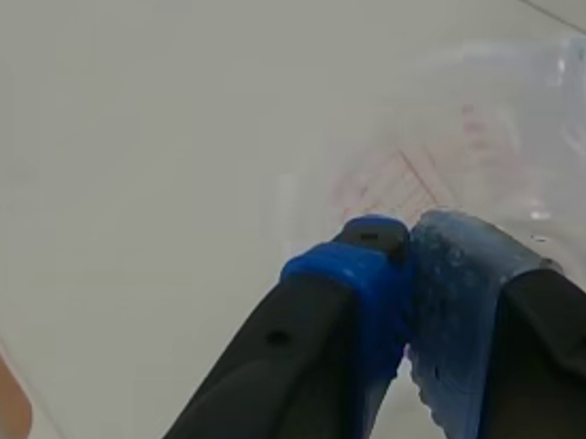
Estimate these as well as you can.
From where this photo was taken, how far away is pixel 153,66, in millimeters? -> Around 401 millimeters.
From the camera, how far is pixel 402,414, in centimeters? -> Around 28.0 centimeters.
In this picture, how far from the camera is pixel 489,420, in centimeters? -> Around 9.7 centimeters.
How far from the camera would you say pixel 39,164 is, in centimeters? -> Around 40.5 centimeters.
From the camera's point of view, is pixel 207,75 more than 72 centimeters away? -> No.
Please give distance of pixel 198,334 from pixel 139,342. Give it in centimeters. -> Around 2.7 centimeters.
